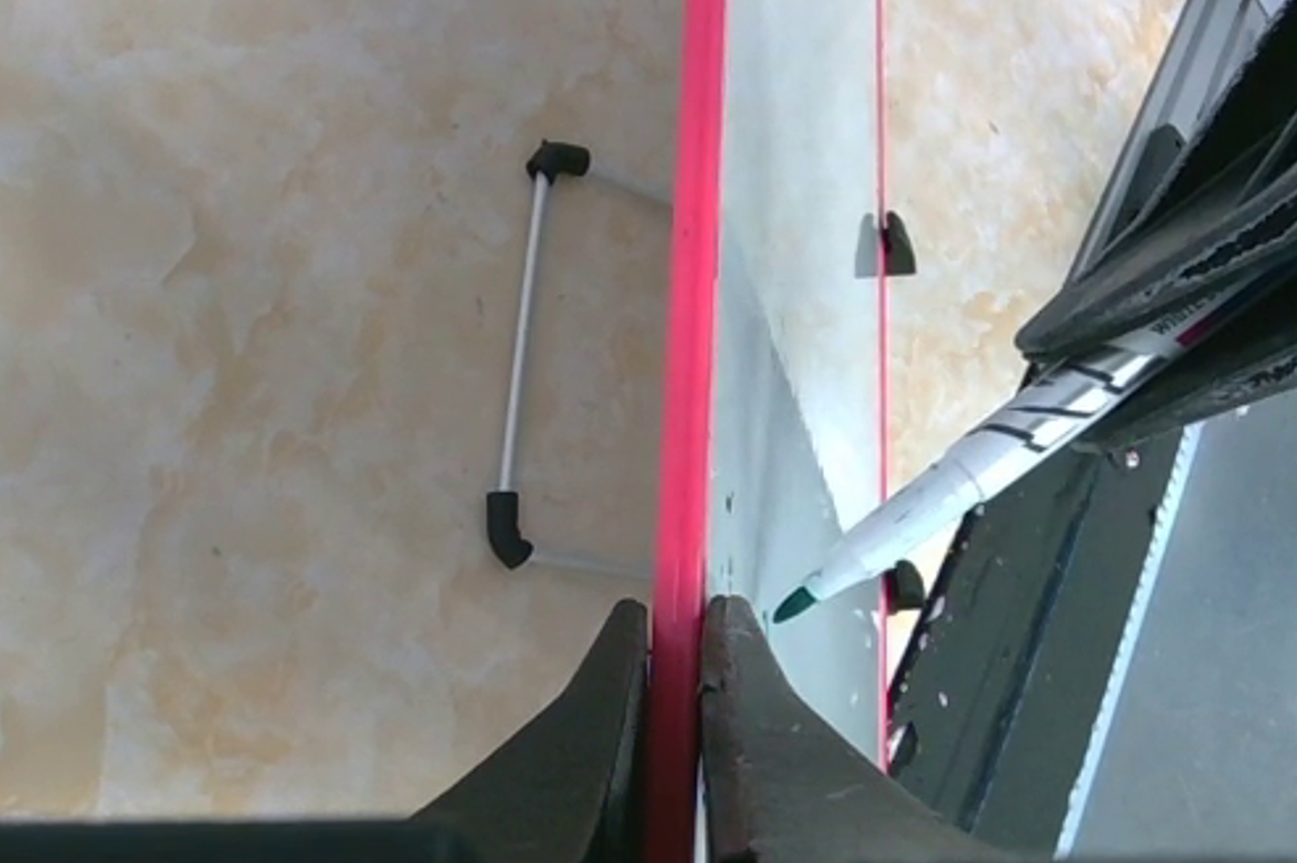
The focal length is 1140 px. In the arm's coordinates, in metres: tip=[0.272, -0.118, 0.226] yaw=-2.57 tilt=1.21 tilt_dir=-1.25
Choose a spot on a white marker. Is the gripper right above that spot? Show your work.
White marker: pixel (1082, 388)
Going straight down, the gripper lands at: (258, 709)
Offset right in the image ≈ 0.053 m
Offset up in the image ≈ 0.037 m
Image right, in the arm's axes = (cos(yaw), sin(yaw)) = (cos(-2.57), sin(-2.57)) = (-0.841, -0.541)
Image up, in the arm's axes = (-sin(yaw), cos(yaw)) = (0.541, -0.841)
Move = offset right × image right + offset up × image up = 0.053 × (-0.841, -0.541) + 0.037 × (0.541, -0.841) = (-0.025, -0.060) m
New position = tip + move = (0.272, -0.118) + (-0.025, -0.060) = (0.247, -0.178) m
Length of the move = √((-0.025)² + (-0.060)²) = 0.065 m
Lined up (within 0.02 m)? 0.065 ≥ 0.02, so no
